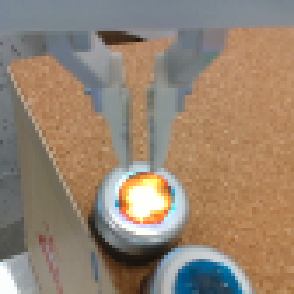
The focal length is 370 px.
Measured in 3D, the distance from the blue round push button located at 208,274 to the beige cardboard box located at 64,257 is 20.6 cm.
